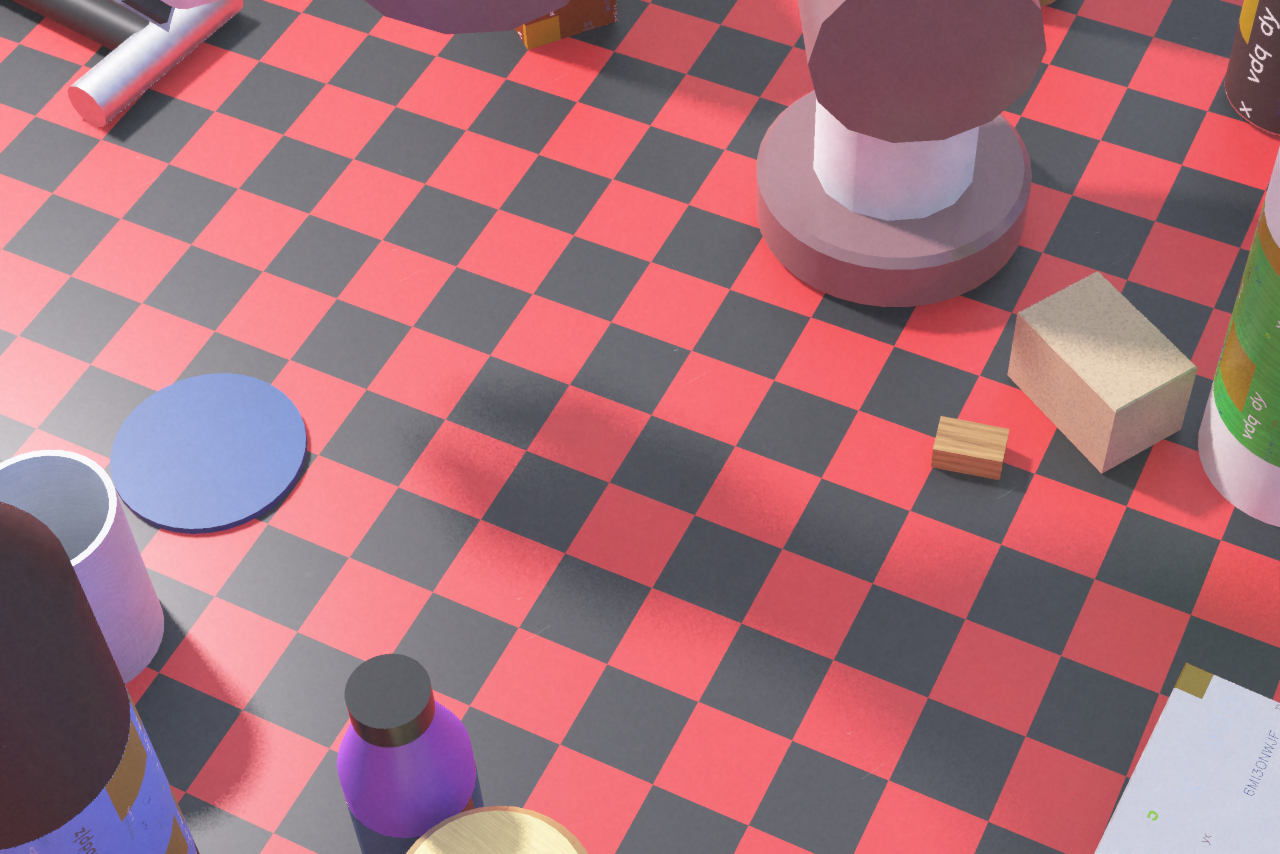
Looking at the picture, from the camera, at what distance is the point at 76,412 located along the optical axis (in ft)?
3.295

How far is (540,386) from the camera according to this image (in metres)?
1.004

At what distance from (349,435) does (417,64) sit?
256 millimetres

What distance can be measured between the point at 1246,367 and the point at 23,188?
62.3 centimetres

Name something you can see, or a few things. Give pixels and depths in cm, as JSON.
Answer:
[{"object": "block", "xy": [969, 448], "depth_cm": 95.5}, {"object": "coaster", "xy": [208, 453], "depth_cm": 98.1}]

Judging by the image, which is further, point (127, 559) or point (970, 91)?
point (970, 91)

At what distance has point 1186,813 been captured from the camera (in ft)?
2.655

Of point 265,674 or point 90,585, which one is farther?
point 265,674

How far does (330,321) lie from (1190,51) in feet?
1.584

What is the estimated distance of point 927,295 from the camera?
1.017 m

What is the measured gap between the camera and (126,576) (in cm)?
87.3

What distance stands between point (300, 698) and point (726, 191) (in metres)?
0.352

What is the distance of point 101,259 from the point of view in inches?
41.94

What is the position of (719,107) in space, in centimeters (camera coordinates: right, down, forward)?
(4.2, -17.0, 111.7)

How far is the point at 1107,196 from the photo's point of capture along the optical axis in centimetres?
106.7

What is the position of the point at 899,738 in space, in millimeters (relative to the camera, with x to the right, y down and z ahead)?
(109, 130, 880)

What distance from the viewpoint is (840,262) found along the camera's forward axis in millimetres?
1006

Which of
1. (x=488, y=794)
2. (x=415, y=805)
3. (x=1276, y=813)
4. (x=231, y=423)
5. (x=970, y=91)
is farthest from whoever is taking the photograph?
(x=231, y=423)
